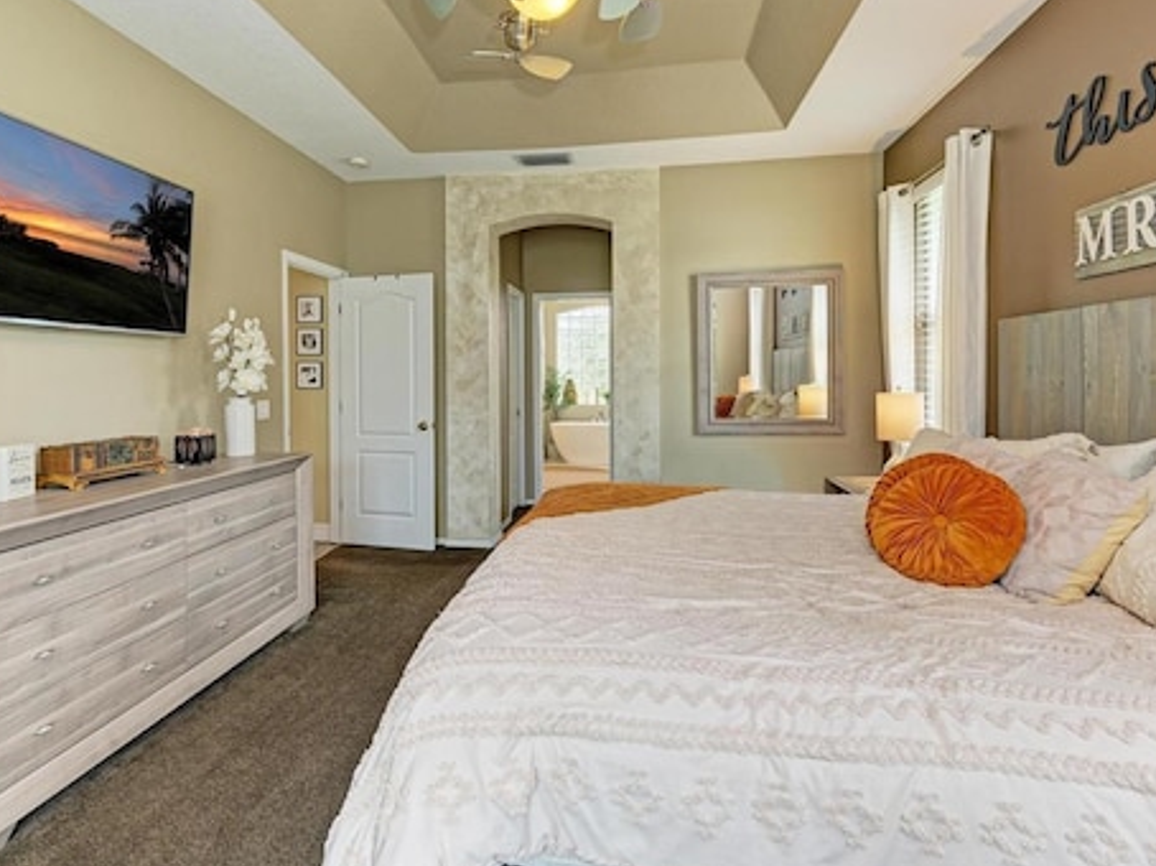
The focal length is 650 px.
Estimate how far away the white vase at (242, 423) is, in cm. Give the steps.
Edge pixels: (239, 396), (239, 457)
True span ~ 33.2 cm
Span in the image = 457 - 396 = 61 px
Depth = focal length * true span / span in the image = 650 * 33.2 / 61 = 353.8 cm
